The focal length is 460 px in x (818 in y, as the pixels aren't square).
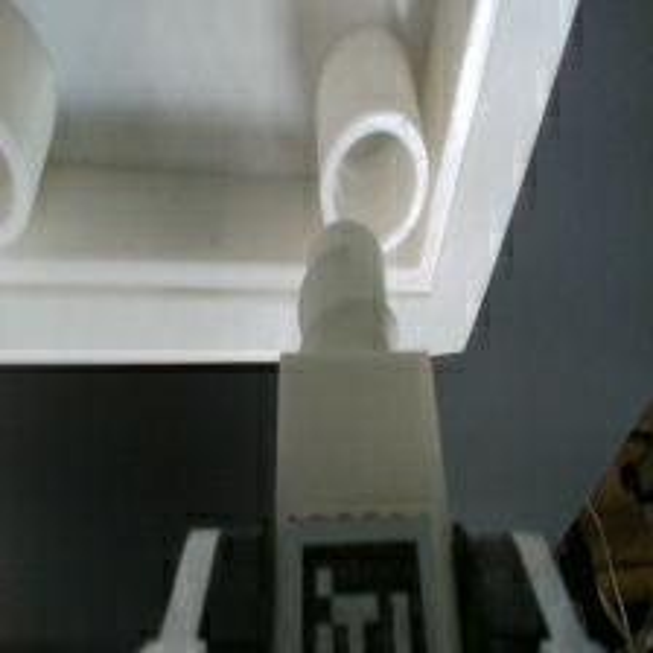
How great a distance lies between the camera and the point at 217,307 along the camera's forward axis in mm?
156

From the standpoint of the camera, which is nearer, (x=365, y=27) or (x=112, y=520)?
(x=365, y=27)

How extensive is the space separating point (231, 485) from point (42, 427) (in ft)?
0.31

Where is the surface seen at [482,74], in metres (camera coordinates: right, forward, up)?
(0.041, 0.125, 0.038)

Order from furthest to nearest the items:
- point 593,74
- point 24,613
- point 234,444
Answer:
point 24,613 → point 234,444 → point 593,74

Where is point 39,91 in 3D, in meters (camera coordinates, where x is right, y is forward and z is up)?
(-0.085, 0.134, 0.038)

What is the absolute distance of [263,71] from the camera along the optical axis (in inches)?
5.80

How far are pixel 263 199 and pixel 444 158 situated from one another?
0.06 meters

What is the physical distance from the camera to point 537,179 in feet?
0.59

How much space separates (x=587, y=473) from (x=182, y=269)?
0.26 meters

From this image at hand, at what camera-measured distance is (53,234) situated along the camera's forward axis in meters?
0.14

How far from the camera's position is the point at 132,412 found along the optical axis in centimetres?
22.4

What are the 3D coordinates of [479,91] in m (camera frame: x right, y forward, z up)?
(0.041, 0.128, 0.036)

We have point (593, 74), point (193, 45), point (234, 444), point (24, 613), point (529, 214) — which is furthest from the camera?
point (24, 613)

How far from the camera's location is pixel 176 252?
147 millimetres

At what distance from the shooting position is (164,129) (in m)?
0.15

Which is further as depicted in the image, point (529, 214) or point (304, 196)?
point (529, 214)

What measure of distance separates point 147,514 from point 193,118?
0.17 meters

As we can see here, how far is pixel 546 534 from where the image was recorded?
1.080ft

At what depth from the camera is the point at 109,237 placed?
0.480 feet

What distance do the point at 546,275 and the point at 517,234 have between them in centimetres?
2.4

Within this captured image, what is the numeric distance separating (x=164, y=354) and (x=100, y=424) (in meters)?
0.09

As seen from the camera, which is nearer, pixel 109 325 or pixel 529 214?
pixel 109 325
